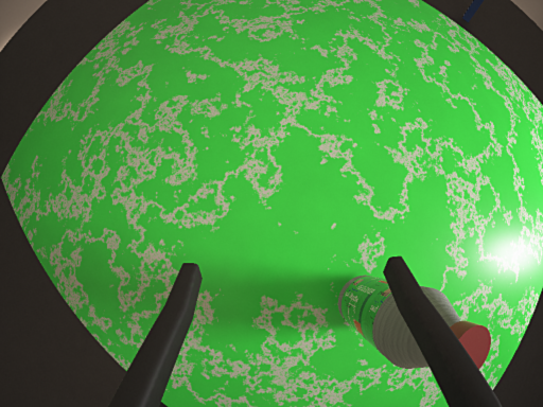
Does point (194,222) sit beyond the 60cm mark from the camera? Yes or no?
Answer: No.
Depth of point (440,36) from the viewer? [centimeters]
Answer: ~34.0cm.
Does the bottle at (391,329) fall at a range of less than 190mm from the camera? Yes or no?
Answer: Yes.
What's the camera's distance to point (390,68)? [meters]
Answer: ~0.319m.
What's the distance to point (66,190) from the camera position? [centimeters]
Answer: ~29.3cm.
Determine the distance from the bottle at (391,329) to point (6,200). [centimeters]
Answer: ~211.7cm.
